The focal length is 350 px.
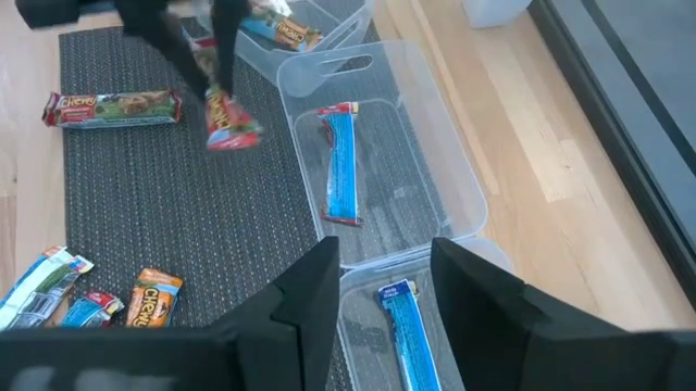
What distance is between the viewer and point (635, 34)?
57.70 inches

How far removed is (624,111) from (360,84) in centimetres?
32.2

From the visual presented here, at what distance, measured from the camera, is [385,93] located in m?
0.413

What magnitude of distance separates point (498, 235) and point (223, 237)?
0.922 ft

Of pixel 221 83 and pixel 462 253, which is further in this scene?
pixel 221 83

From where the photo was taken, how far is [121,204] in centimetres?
33.8

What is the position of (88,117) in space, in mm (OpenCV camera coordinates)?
(-253, -77, 344)

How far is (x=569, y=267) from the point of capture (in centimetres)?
37.1

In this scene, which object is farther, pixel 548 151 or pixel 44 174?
pixel 548 151

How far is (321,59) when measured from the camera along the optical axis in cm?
34.2

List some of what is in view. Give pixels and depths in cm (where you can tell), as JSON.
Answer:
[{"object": "long blue bar", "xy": [343, 163], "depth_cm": 35.1}, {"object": "brown-and-yellow bar", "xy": [285, 32]}]

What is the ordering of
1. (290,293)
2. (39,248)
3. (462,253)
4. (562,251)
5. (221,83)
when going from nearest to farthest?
(290,293) → (462,253) → (221,83) → (39,248) → (562,251)

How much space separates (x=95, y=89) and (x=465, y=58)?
43.1 centimetres

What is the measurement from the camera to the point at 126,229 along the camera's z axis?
0.331 m

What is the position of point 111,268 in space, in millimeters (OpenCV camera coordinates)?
(-212, 66, 317)

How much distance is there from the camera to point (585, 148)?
422mm

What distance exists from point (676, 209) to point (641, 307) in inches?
4.66

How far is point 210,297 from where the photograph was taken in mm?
319
